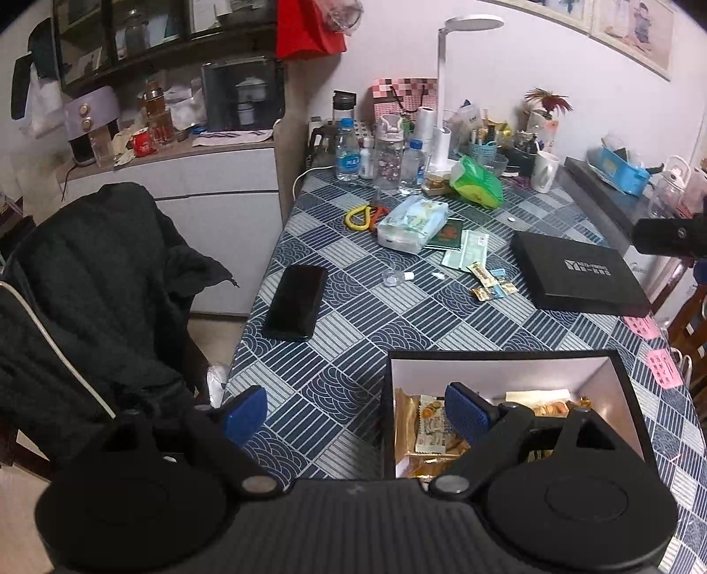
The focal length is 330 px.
What distance separates the box at (621,375) from the camera?
Answer:
32.2 cm.
How far from the camera would you say pixel (320,172) is?
Answer:
89.5 cm.
Which one's nearer, pixel (248,40) or pixel (182,307)?
Answer:
Pixel (182,307).
Between pixel (544,72) and pixel (363,413), what's closest to the camera?
Answer:
Pixel (363,413).
Now find how far pixel (363,413) is from the box at (621,375).
Answer:
35.4 cm.
